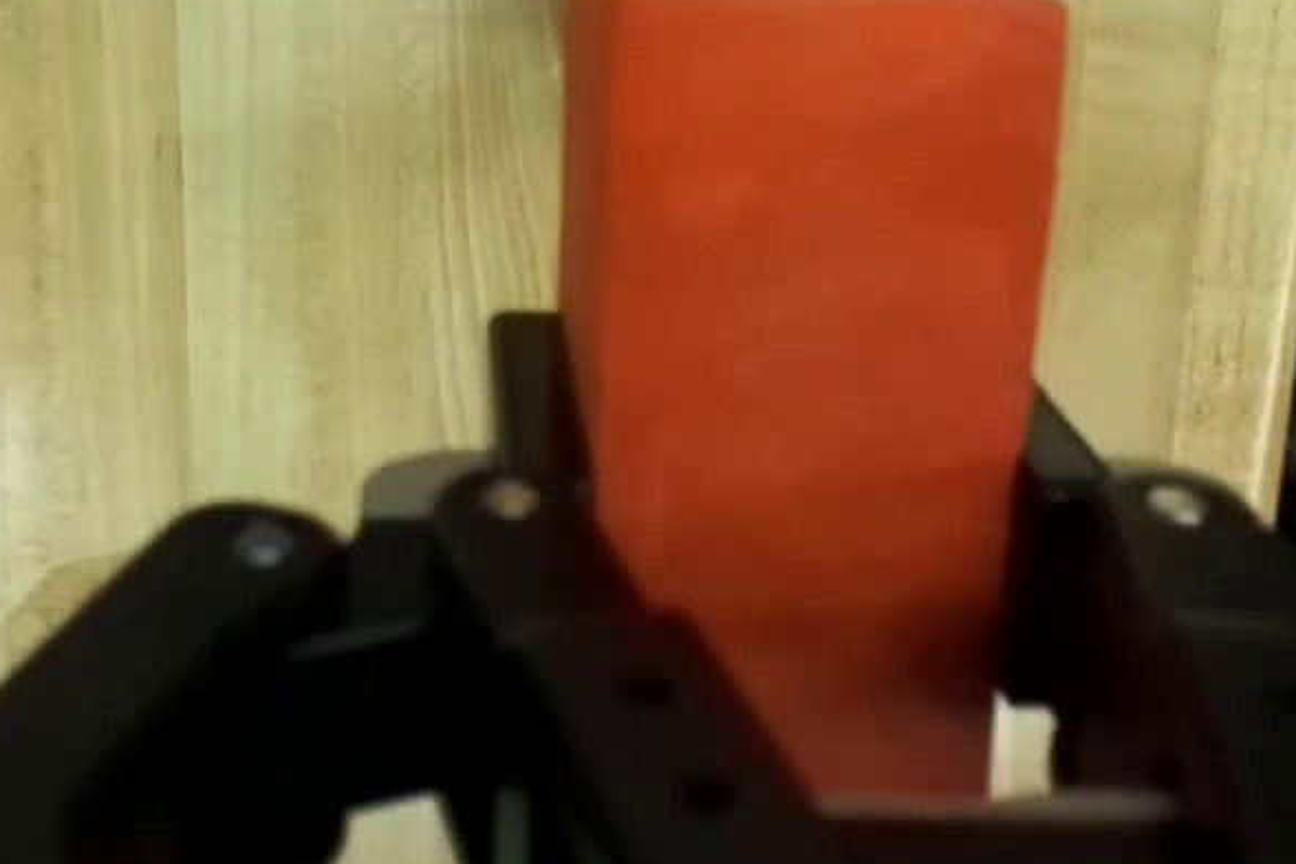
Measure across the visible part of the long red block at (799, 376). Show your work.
Actual size ≈ 3.8 cm
Edges: (573, 372), (1027, 382)
Apparent size = √((1027 - 573)² + (382 - 372)²) = 454 px
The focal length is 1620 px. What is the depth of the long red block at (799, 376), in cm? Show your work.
Depth = focal length × actual size / apparent size = 1620 × 3.8 / 454 = 13.6 cm
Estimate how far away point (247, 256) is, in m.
0.344
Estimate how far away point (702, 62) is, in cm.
12.8
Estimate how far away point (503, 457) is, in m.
0.131
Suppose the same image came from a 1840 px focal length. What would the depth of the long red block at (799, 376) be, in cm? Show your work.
Depth = focal length × actual size / apparent size = 1840 × 3.8 / 454 = 15.4 cm
